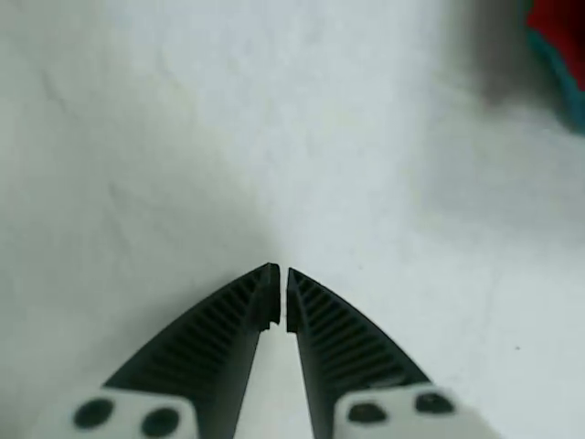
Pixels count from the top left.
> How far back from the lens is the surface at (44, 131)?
0.128 m
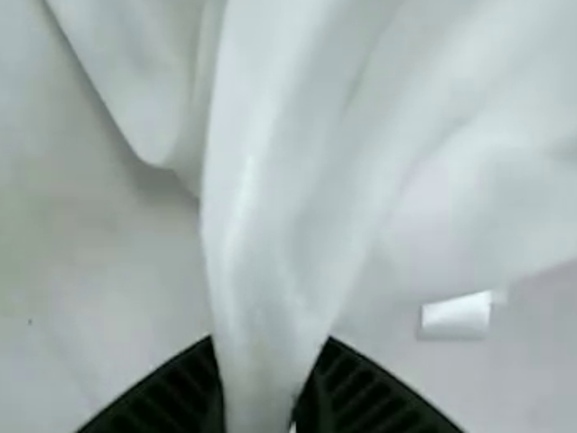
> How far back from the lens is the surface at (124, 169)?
0.181 m
